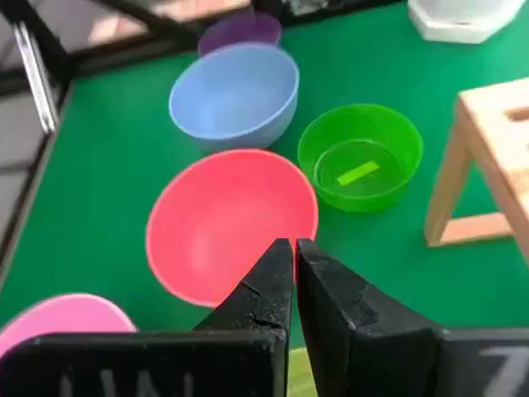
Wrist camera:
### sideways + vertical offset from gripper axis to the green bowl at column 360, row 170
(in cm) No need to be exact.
right: 9, down: 5

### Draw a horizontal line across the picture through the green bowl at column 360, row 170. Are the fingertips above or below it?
below

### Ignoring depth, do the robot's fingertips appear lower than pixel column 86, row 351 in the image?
no

